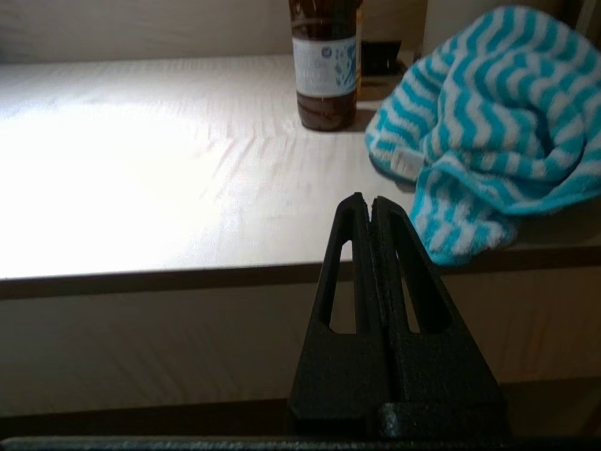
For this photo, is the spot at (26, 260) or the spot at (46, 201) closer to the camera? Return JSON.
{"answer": "spot at (26, 260)"}
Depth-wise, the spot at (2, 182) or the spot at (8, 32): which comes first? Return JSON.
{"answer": "spot at (2, 182)"}
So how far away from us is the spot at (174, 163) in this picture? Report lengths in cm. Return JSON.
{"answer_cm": 40.3}
